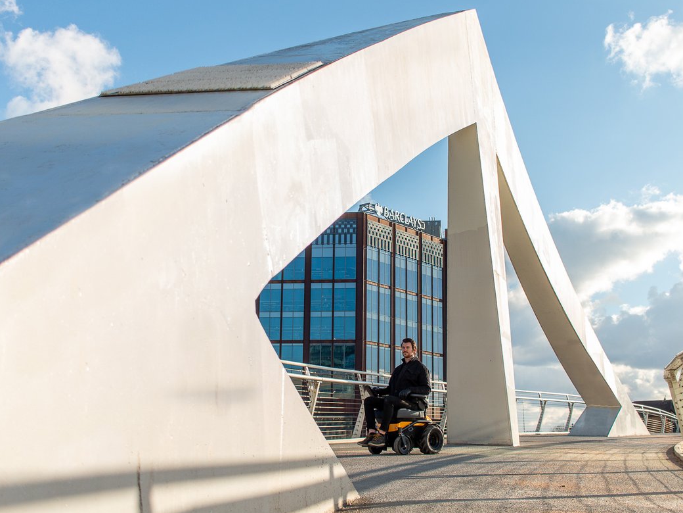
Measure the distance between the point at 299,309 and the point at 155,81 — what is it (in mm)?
44216

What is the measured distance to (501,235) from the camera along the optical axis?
452 inches

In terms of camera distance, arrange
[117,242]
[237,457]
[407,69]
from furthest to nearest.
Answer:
[407,69] > [237,457] > [117,242]

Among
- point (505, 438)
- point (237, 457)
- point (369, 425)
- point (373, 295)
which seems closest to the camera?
point (237, 457)

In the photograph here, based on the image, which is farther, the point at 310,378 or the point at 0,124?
the point at 310,378

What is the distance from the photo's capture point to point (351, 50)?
549cm

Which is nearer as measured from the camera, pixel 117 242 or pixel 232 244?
pixel 117 242

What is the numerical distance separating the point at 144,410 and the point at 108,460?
230 mm

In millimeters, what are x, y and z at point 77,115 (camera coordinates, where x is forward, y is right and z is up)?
(3854, -1324, 706)

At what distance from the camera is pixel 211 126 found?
3297 millimetres

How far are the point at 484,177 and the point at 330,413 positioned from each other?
5.06 metres

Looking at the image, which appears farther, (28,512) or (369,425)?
(369,425)

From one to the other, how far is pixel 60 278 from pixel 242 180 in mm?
1254

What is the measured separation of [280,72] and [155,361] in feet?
7.44

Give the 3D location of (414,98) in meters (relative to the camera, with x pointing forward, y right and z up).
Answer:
(7.07, 0.67, 1.46)

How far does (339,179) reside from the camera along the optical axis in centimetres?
486

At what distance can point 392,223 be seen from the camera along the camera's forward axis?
50351 millimetres

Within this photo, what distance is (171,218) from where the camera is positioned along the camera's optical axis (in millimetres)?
2862

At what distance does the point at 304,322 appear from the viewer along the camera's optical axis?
1904 inches

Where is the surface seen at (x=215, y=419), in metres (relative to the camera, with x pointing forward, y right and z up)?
(2.97, -0.49, -0.63)

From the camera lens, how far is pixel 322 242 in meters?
49.0

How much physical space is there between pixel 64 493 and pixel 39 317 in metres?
0.51

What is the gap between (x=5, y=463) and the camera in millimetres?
2060
